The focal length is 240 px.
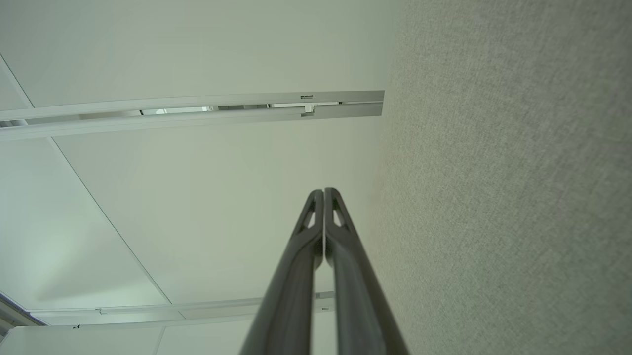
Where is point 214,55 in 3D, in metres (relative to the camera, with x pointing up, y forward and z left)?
(0.310, 0.615, 0.258)

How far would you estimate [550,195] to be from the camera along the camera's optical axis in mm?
128

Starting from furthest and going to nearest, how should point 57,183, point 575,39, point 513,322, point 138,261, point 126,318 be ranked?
point 126,318, point 138,261, point 57,183, point 513,322, point 575,39

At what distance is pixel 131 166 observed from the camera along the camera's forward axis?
30.94 inches

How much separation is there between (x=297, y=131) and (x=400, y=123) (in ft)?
1.503

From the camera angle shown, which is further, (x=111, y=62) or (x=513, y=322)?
(x=111, y=62)

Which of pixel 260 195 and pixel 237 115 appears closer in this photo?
pixel 237 115

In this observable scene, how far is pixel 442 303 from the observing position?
0.237 m

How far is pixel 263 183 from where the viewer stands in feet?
2.766

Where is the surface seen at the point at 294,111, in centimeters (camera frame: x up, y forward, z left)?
(18.9, 70.6, 6.0)

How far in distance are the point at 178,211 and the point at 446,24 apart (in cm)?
96.2

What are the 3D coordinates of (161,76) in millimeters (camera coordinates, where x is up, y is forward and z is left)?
(268, 636, 409)

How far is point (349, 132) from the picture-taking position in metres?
0.750

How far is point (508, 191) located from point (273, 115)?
2.085 feet

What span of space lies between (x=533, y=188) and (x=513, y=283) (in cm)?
6.6

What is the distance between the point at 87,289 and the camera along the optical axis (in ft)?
3.603

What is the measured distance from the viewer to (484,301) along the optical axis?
0.595 feet

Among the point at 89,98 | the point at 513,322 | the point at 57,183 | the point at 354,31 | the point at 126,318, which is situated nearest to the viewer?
the point at 513,322

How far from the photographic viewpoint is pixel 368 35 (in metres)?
0.601

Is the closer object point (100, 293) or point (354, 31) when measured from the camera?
point (354, 31)

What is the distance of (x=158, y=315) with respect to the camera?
3.995ft

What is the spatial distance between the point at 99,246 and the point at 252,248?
23.76 inches

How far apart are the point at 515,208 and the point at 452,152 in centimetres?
7.5
